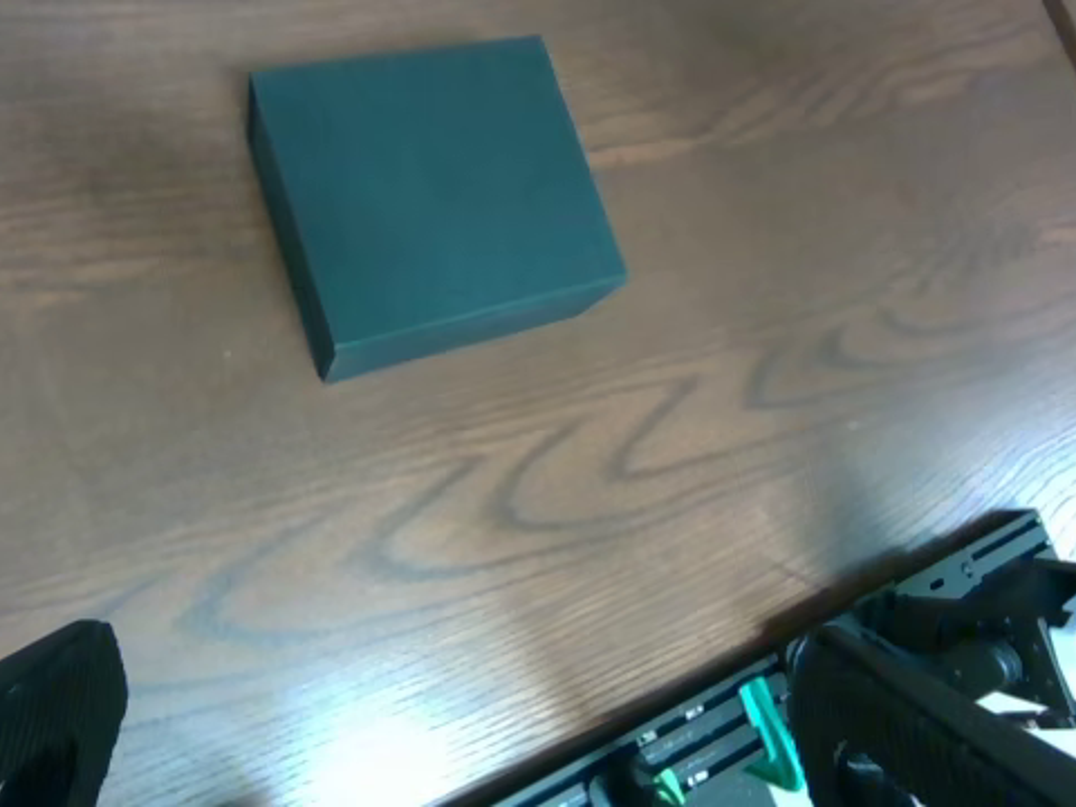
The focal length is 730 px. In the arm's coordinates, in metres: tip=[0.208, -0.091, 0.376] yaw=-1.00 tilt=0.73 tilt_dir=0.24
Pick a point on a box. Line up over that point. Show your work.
Box: pixel (424, 171)
Going straight down, the gripper lands at: (274, 592)
Offset right in the image ≈ 0.070 m
Offset up in the image ≈ 0.255 m
Image right, in the arm's axes = (cos(yaw), sin(yaw)) = (cos(-1.00), sin(-1.00)) = (0.540, -0.841)
Image up, in the arm's axes = (-sin(yaw), cos(yaw)) = (0.841, 0.540)
Move = offset right × image right + offset up × image up = 0.070 × (0.540, -0.841) + 0.255 × (0.841, 0.540) = (0.252, 0.079) m
Goal = tip + move = (0.208, -0.091) + (0.252, 0.079) = (0.460, -0.012) m
Length of the move = √(0.252² + 0.079²) = 0.264 m
Lined up to begin with (within 0.02 m)? 0.264 ≥ 0.02, so no
